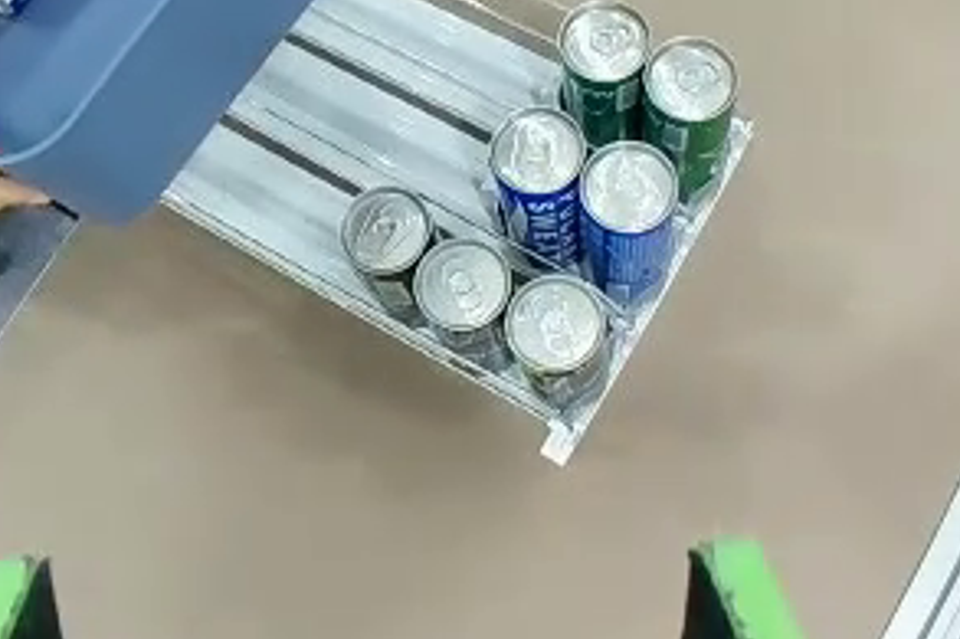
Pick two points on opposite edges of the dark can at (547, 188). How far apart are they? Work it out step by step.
Physical span ~ 4.3 cm
Opposite edges: (497, 185), (579, 190)
Span in the image = sqrt((579 - 497)**2 + (190 - 185)**2) = 82 px
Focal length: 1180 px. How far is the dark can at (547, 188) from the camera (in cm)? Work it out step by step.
Depth = focal length * physical span / span in the image = 1180 * 4.3 / 82 = 61.9 cm
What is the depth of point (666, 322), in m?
0.715
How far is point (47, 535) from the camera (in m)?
0.737
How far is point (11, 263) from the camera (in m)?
1.829
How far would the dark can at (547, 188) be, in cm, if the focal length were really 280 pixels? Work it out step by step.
Depth = focal length * physical span / span in the image = 280 * 4.3 / 82 = 14.7 cm
